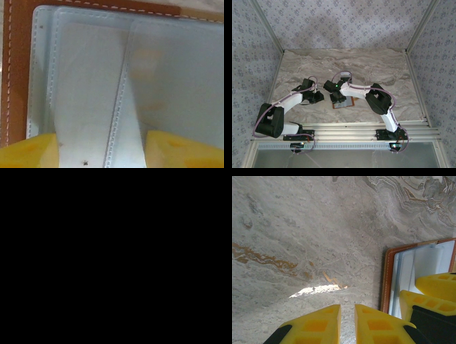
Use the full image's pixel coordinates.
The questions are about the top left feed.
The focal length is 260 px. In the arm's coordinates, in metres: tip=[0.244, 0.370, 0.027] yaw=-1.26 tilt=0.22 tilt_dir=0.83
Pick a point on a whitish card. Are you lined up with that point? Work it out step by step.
Whitish card: at (86, 149)
Spot straight below the gripper: (104, 137)
Gap right in the picture ≈ -0.007 m
Gap up in the picture ≈ -0.005 m
Picture right, in the arm's axes = (cos(yaw), sin(yaw)) = (cos(-1.26), sin(-1.26)) = (0.306, -0.952)
Picture up, in the arm's axes = (-sin(yaw), cos(yaw)) = (0.952, 0.306)
Move = gap right * picture right + gap up * picture up = -0.007 * (0.306, -0.952) + (-0.005) * (0.952, 0.306) = (-0.007, 0.005) m
New position = tip + move = (0.244, 0.370) + (-0.007, 0.005) = (0.237, 0.375) m
Length of the move = sqrt((-0.007)^2 + 0.005^2) = 0.009 m
Lined up (within 0.02 m)? 0.009 < 0.02, so yes
